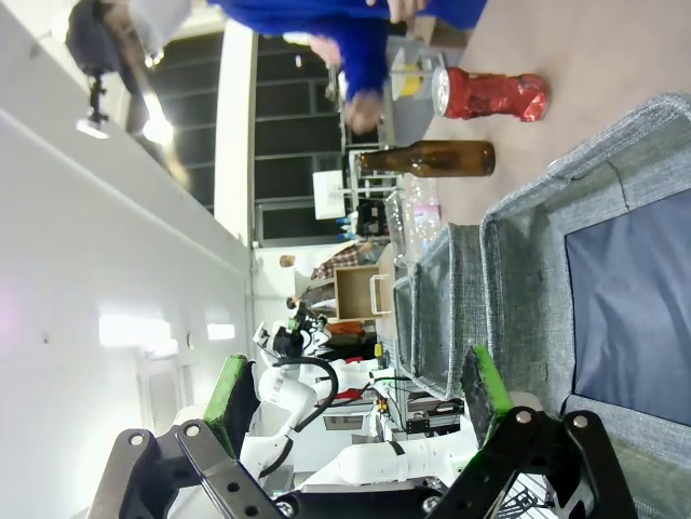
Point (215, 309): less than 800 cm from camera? yes
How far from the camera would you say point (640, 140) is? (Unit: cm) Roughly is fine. 18
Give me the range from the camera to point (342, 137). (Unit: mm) 5814
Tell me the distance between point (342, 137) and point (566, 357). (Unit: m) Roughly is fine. 5.85
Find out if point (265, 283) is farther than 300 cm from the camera yes
